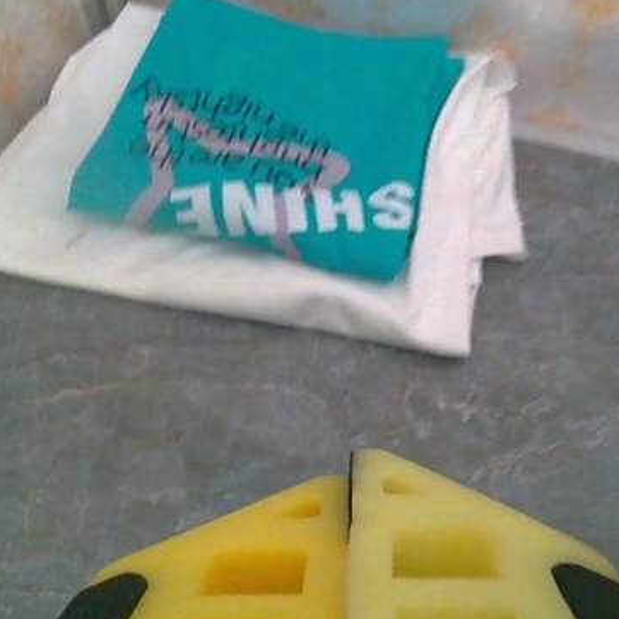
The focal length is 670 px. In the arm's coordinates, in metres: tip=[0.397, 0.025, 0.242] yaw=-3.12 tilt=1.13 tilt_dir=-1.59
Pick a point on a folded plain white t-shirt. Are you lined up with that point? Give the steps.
Folded plain white t-shirt: at (462, 259)
Going straight down, the gripper lands: below the image
Gap right in the image ≈ 0.076 m
Gap up in the image ≈ 0.202 m
Image right, in the arm's axes = (cos(yaw), sin(yaw)) = (cos(-3.12), sin(-3.12)) = (-1.000, -0.022)
Image up, in the arm's axes = (-sin(yaw), cos(yaw)) = (0.022, -1.000)
Move = gap right × image right + gap up × image up = 0.076 × (-1.000, -0.022) + 0.202 × (0.022, -1.000) = (-0.072, -0.204) m
Target = tip + move = (0.397, 0.025) + (-0.072, -0.204) = (0.325, -0.179) m
Distance to move = √((-0.072)² + (-0.204)²) = 0.216 m
Lined up (within 0.02 m)? 0.216 ≥ 0.02, so no
